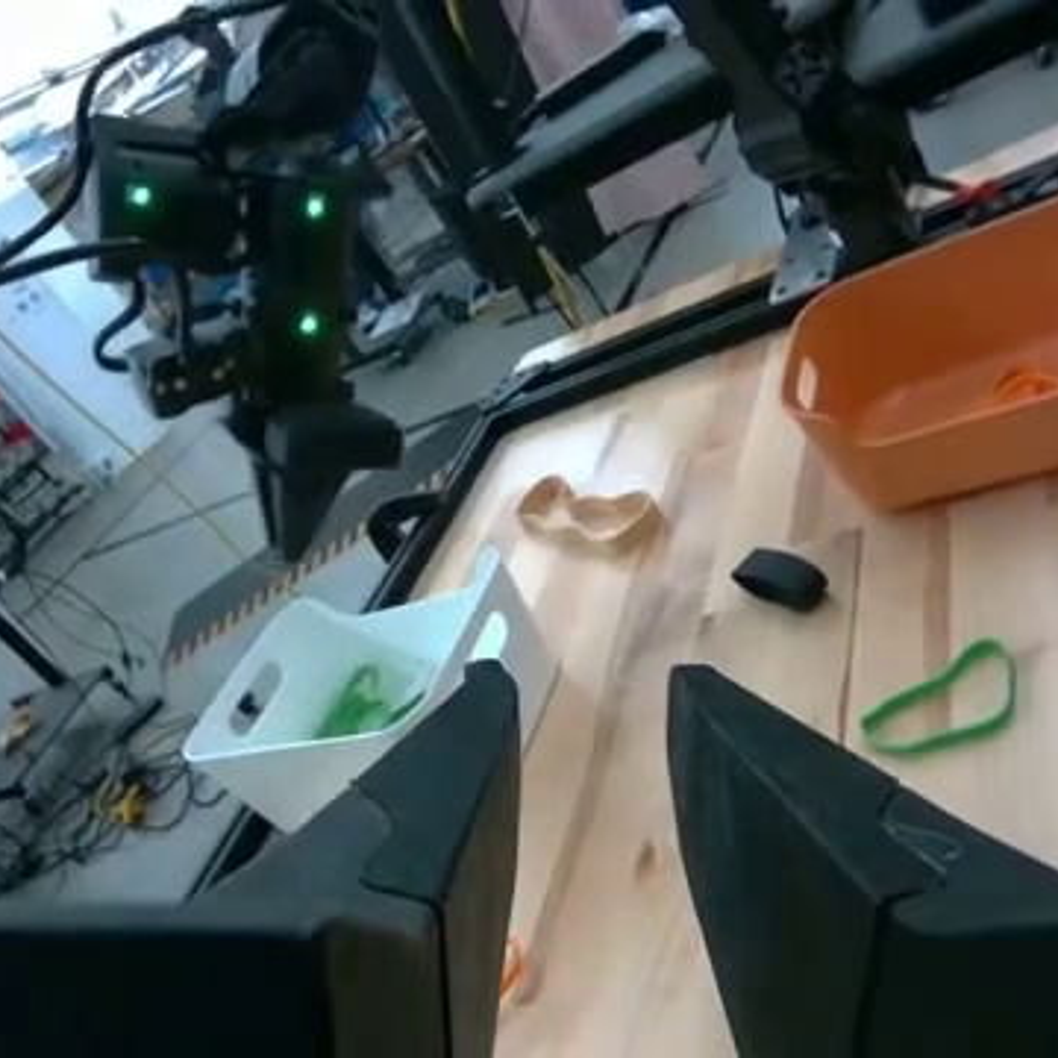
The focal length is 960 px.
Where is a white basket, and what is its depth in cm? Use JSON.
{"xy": [286, 768], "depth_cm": 50.8}
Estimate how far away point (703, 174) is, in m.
3.786
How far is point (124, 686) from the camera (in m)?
3.412
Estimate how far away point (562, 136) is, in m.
1.137
